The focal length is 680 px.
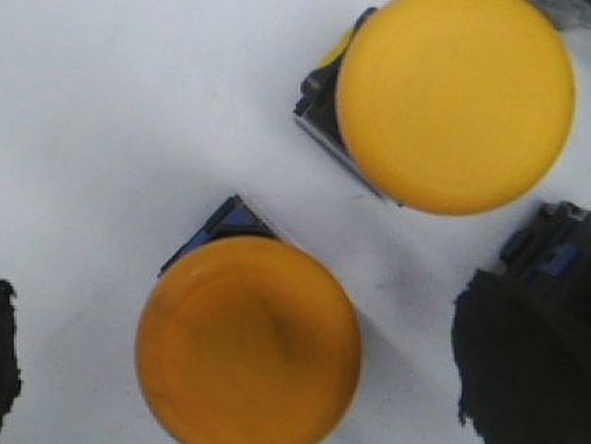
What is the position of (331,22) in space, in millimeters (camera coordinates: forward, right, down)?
(183, 10, -54)

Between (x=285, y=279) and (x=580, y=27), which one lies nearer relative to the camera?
(x=285, y=279)

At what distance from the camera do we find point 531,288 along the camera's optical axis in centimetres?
16.6

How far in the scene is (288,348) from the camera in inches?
4.53

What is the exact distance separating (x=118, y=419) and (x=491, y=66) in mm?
137

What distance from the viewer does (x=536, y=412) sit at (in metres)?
0.099

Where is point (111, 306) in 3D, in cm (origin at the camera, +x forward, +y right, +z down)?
(18.7, -5.1, 2.3)

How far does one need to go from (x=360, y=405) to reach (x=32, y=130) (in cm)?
11.7

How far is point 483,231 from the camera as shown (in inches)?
7.56

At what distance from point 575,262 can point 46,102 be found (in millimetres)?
137

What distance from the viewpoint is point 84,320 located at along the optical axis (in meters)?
0.187

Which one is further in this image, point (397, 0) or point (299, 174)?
point (299, 174)

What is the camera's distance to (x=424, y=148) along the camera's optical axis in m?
0.112

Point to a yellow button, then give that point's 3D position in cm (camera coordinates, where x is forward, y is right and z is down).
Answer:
[249,351], at (11.5, -0.8, 2.1)

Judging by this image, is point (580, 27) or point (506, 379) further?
point (580, 27)

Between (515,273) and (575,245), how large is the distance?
0.018m

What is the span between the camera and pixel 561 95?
0.113 meters

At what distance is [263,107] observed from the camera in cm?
18.4
